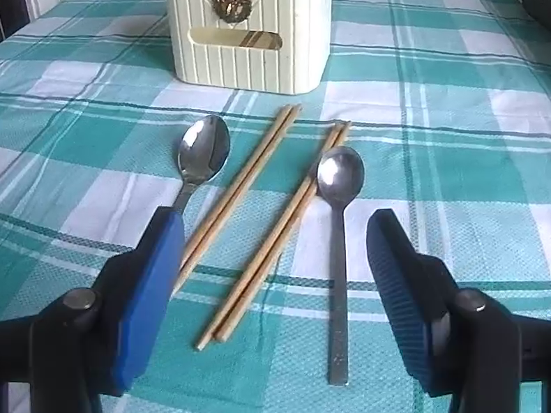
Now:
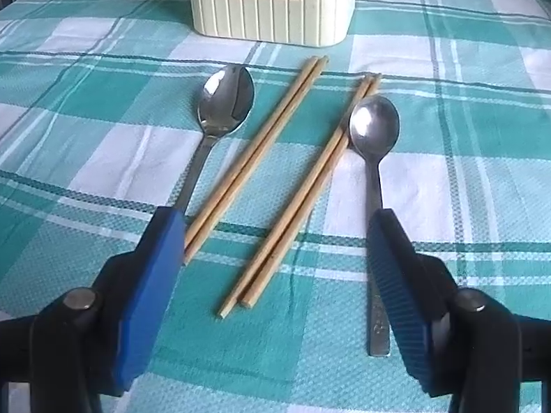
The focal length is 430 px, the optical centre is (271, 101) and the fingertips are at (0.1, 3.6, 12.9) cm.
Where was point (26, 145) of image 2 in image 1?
[20, 188]
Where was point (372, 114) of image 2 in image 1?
[338, 164]
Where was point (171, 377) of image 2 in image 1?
[155, 401]
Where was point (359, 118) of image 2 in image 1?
[326, 168]
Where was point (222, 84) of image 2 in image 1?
[200, 135]
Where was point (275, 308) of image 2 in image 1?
[246, 341]
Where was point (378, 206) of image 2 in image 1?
[341, 249]
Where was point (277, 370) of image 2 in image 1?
[248, 395]
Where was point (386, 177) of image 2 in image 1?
[350, 222]
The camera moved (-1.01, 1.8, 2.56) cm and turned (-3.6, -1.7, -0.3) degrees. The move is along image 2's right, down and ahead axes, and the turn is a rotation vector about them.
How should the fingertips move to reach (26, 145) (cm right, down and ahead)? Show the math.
In image 1: (20, 188)
Lens distortion: too large to triangulate
Depth by eye ≈ 30.1 cm
Right of the camera ≈ -19.5 cm
Down from the camera ≈ 3.5 cm
From the fingertips = (right, down, depth) - fingertips = (-19.5, 3.5, 30.1) - (0.1, 3.6, 12.9) = (-19.6, -0.1, 17.2) cm
Between the fingers? no
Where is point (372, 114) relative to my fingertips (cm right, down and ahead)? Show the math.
In image 1: (338, 164)
Lens distortion: small
Corrected for the turn = (338, 164) rotated by (3.6, 1.7, 0.3) degrees = (350, 137)
Disparity in y = 137 - 114 = 23 px
Pixels from centre = 137 - 101 = 36 px
Depth = (focal length × move down - pixels from centre × move ahead) / disparity = (430 × 1.8 - 36 × 2.56) / 23 = (774 - 92.16) / 23 = 681.84 / 23 = 29.6 cm
Right of the camera = (x - centre x) × depth / focal length = (372 - 271) × 29.6 / 430 = 7.0 cm
Down from the camera = (y - centre y) × depth / focal length = (114 - 101) × 29.6 / 430 = 0.9 cm
From the fingertips = (right, down, depth) - fingertips = (7.0, 0.9, 29.6) - (0.1, 3.6, 12.9) = (6.9, -2.7, 16.7) cm
Between the fingers? no
